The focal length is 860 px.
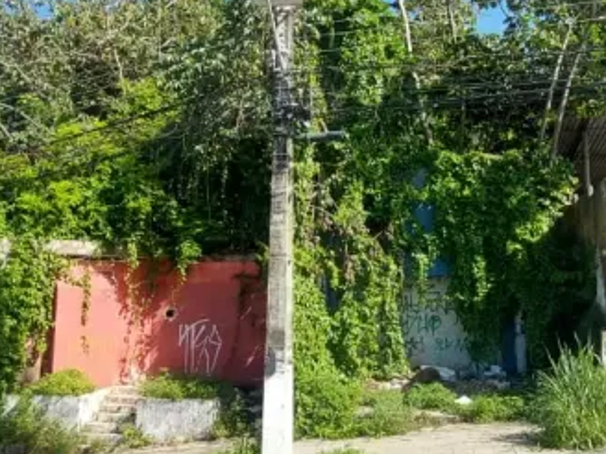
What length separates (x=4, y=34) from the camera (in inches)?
799

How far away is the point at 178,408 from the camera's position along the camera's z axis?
1259 centimetres

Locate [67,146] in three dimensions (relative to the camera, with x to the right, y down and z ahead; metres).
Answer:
(-4.00, -1.37, 14.84)

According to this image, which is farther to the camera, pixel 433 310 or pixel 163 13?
pixel 163 13

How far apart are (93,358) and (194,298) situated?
76.7 inches

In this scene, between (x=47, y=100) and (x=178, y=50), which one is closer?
(x=178, y=50)

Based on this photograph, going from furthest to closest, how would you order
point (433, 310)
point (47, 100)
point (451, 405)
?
point (47, 100) → point (433, 310) → point (451, 405)

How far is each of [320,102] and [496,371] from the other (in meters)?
5.25

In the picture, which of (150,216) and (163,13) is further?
(163,13)

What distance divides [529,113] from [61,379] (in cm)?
910

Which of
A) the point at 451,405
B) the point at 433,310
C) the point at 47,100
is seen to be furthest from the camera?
the point at 47,100

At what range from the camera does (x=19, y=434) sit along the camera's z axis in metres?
12.8

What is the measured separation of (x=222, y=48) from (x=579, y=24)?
5.60 meters

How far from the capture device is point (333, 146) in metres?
14.1

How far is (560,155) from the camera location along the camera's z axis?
50.8 feet

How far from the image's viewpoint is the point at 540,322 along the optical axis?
13.7m

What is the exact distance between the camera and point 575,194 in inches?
564

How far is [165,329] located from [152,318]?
0.96 ft

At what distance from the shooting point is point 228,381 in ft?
45.9

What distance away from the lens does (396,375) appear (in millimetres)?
13820

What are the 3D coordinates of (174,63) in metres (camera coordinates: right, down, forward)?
(-2.39, -3.06, 16.23)

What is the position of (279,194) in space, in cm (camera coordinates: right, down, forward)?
(-26, -38, 1012)

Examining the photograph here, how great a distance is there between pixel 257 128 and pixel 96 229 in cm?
316
